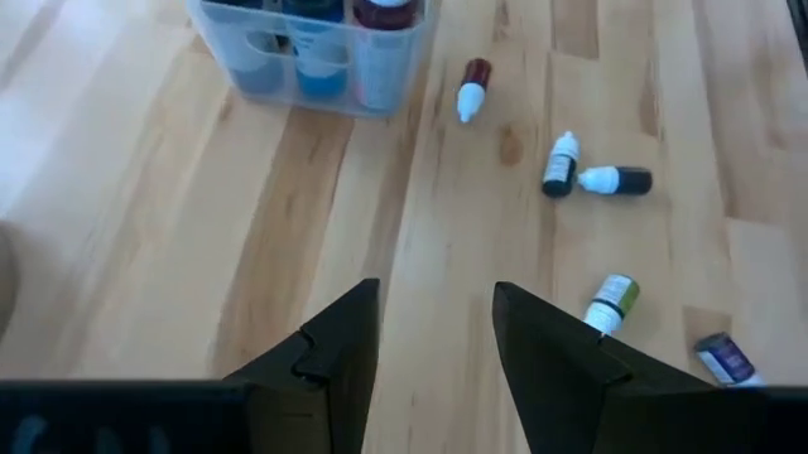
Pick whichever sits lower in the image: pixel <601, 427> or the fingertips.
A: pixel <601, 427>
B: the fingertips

A

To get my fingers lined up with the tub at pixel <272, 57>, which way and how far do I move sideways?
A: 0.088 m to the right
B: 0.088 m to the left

B

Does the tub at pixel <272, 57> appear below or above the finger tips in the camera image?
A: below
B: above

B

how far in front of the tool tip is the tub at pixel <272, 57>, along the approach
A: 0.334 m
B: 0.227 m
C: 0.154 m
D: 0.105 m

C

